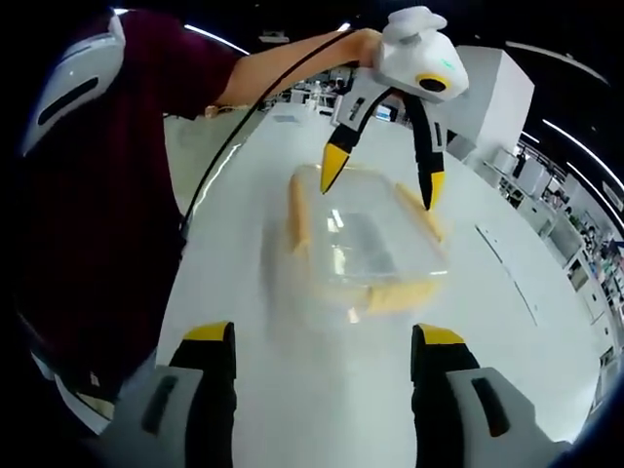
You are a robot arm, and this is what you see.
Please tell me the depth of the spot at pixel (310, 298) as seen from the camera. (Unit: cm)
It's about 21.0 centimeters away.

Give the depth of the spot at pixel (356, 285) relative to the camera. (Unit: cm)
Depth: 13.4 centimeters.

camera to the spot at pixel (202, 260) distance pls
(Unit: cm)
21.6 centimeters from the camera.

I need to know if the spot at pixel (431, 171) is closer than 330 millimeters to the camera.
yep

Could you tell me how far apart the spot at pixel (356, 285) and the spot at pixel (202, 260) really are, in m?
They're about 0.186 meters apart.

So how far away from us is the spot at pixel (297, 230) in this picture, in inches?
Maybe 6.7 inches.

